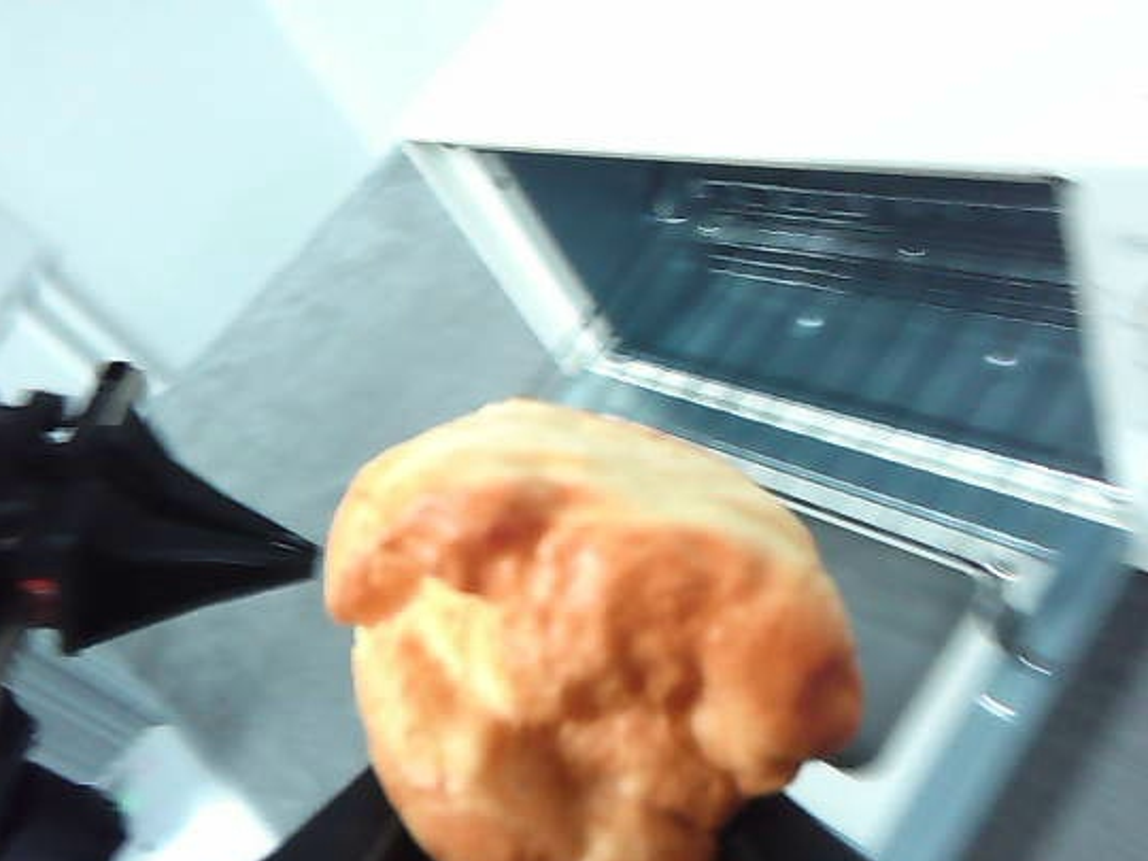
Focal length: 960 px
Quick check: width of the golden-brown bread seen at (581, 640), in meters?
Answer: Approximately 0.047 m
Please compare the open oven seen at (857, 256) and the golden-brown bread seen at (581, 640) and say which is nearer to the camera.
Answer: The golden-brown bread
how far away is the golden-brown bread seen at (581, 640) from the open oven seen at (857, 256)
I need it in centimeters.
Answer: Approximately 44.7 cm
